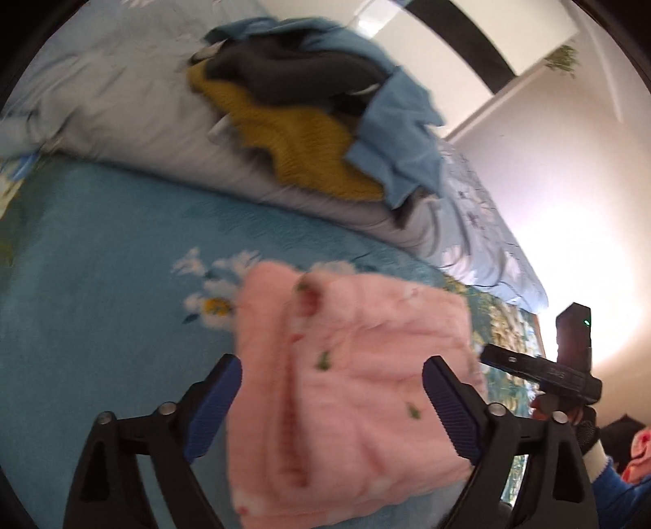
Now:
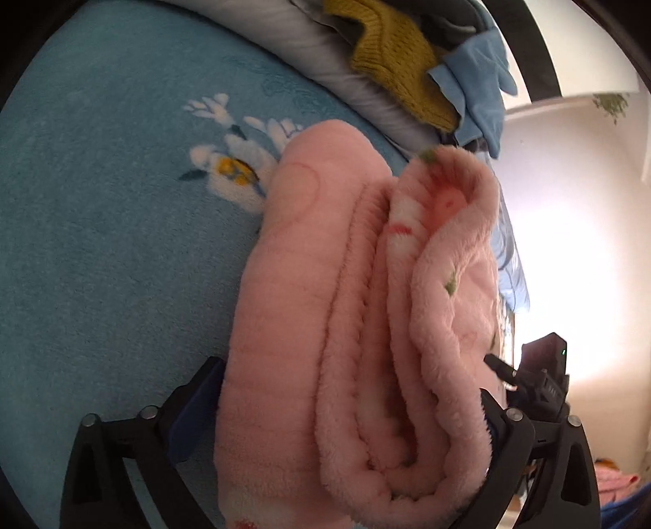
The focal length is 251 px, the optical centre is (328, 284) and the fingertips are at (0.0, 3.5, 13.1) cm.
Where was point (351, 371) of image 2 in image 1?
[282, 421]
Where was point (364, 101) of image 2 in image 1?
[303, 203]
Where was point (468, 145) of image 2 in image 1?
[404, 204]
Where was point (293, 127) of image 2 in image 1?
[249, 256]
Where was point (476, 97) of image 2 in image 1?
[395, 155]
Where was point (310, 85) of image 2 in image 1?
[257, 207]
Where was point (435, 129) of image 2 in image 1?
[370, 202]
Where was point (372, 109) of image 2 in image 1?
[313, 207]
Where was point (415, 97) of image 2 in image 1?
[340, 185]
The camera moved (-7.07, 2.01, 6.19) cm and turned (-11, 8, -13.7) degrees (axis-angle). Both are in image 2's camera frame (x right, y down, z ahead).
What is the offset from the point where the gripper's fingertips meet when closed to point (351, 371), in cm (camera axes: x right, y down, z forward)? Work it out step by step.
In image 1: (282, 421)
Lens distortion: too large to triangulate
Estimated depth ~ 8.2 cm
Right of the camera ~ 0.8 cm
Down from the camera ~ 3.0 cm
Offset = (right, down, depth) - fingertips = (0.8, 3.0, 8.2) - (0.0, 3.5, 13.1) = (0.8, -0.5, -4.9) cm
Between the fingers? maybe
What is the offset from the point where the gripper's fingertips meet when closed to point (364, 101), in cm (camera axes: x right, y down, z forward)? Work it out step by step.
In image 1: (303, 203)
Lens distortion: too large to triangulate
Estimated depth ~ 18.5 cm
Right of the camera ~ 3.3 cm
Down from the camera ~ -17.0 cm
Offset = (right, down, depth) - fingertips = (3.3, -17.0, 18.5) - (0.0, 3.5, 13.1) = (3.3, -20.5, 5.4) cm
Between the fingers? no
